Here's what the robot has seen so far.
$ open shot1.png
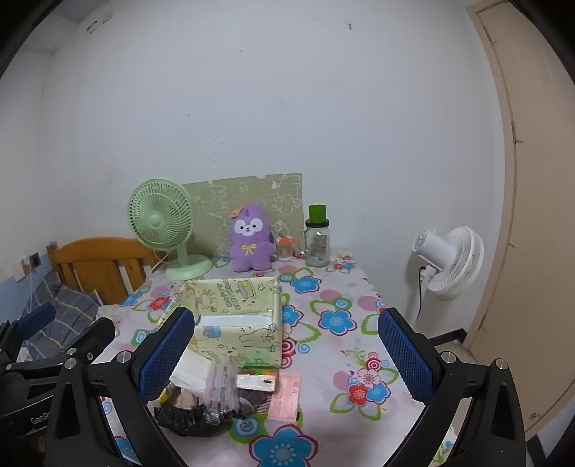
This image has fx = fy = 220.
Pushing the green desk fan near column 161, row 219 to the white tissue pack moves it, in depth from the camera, closer
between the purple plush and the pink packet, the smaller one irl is the pink packet.
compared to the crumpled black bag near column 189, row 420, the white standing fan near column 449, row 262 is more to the right in this shot.
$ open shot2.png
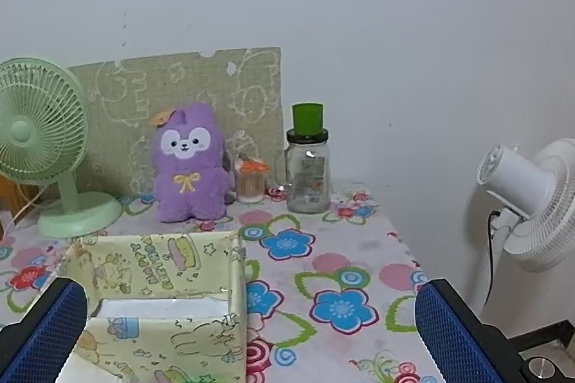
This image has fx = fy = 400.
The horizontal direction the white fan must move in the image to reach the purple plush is left.
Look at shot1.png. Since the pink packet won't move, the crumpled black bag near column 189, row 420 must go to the right in the image to meet it.
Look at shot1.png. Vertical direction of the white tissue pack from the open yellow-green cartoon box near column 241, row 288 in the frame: down
